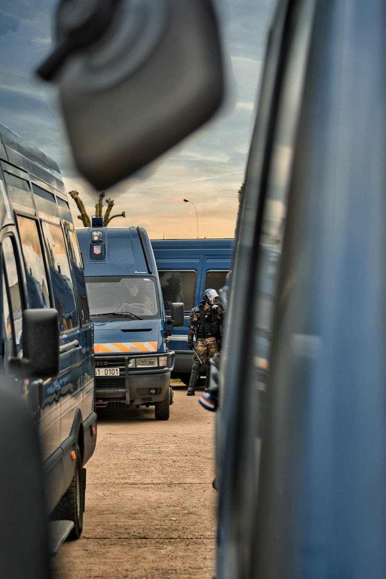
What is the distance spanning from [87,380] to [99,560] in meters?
1.60

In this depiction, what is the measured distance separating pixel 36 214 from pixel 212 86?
4.00 m

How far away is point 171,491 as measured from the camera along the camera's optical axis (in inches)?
298

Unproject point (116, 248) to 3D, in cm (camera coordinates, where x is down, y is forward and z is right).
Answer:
(-71, 1326, -133)

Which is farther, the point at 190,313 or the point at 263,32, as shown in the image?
the point at 190,313

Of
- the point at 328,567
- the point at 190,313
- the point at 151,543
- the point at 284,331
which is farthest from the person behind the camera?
the point at 190,313

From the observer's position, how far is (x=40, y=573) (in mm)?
2106

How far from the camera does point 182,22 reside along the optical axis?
1246 millimetres

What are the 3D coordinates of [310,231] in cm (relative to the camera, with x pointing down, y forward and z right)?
(-8, 107, 17)

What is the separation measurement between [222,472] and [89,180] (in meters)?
0.61

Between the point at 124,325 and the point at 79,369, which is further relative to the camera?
the point at 124,325

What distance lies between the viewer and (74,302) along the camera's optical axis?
20.6 ft

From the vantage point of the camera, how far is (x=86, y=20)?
125cm

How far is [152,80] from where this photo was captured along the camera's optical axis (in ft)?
4.03

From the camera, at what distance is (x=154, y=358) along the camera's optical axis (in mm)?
12051

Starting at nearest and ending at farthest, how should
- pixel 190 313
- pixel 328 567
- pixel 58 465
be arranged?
1. pixel 328 567
2. pixel 58 465
3. pixel 190 313

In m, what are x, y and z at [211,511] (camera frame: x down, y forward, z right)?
(1.98, 6.89, 0.16)

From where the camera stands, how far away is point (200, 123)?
4.06ft

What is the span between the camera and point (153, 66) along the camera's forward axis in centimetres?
123

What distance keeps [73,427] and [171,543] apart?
1.22 meters

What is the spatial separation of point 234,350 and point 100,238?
11.9 metres

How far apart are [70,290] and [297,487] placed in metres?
5.22

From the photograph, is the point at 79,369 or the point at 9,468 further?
the point at 79,369
